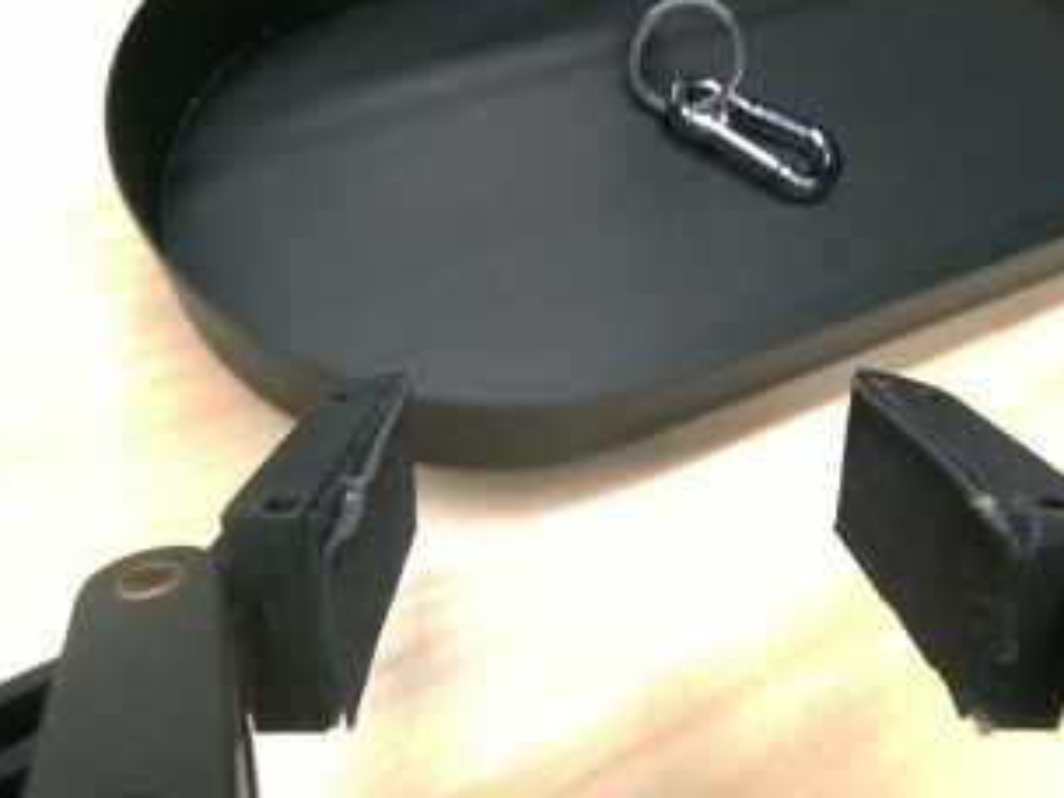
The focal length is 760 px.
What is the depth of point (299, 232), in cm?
17.3
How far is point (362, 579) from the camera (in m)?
0.079
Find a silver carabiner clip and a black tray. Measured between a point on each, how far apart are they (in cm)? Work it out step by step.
Silver carabiner clip: at (708, 110), depth ≈ 19.9 cm
Black tray: at (414, 194), depth ≈ 18.2 cm
Difference in the image plane ≈ 7.8 cm
Depth difference = 19.9 − 18.2 = 1.7 cm
Total distance = √(difference in the image plane² + depth difference²) = √(7.8² + 1.7²) = 8.0 cm
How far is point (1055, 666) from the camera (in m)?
0.070
